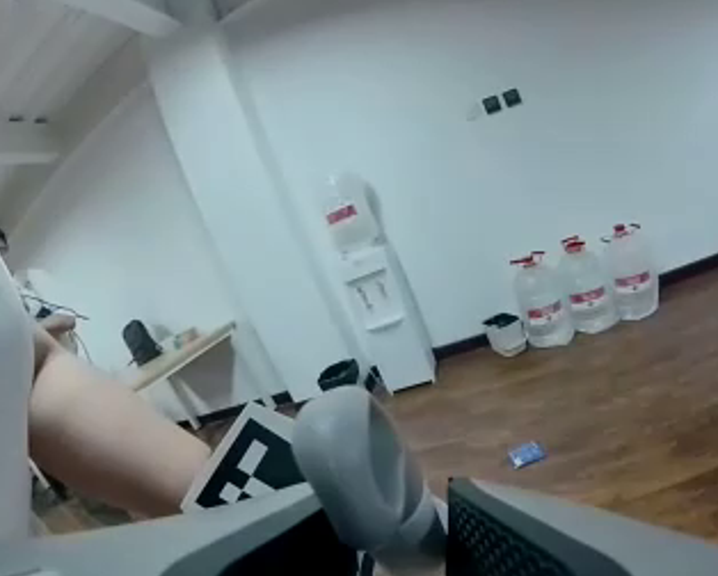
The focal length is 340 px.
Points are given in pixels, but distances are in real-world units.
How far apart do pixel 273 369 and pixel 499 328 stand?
1.613m

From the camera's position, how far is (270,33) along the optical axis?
1889mm

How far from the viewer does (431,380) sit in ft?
6.461

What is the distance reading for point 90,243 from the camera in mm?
2590

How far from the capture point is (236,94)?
1.865m

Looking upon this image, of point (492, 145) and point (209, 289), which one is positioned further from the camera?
point (209, 289)

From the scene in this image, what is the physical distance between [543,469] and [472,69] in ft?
6.577

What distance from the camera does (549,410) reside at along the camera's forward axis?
1266mm

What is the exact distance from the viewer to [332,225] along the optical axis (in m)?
1.941

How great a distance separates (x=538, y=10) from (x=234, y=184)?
2.023 meters

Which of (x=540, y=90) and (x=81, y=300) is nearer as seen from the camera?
(x=540, y=90)

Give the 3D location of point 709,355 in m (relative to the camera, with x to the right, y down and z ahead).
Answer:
(1.469, 0.271, 1.011)

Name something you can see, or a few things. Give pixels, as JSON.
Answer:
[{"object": "grey grip", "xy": [357, 472]}]

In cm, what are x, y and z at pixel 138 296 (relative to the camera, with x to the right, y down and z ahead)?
(-178.5, 5.0, 260.7)

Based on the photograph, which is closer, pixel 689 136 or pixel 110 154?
pixel 689 136

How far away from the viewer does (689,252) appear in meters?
1.603

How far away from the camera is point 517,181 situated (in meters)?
1.807

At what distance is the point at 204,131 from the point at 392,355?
1736 mm
